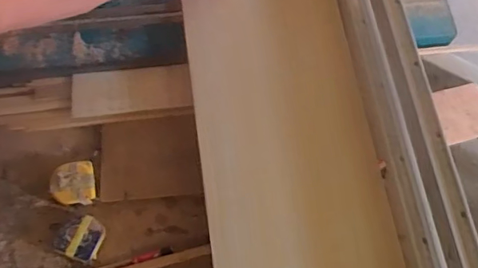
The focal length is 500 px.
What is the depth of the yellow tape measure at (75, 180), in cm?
63.6
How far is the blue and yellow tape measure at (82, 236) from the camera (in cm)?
61.5
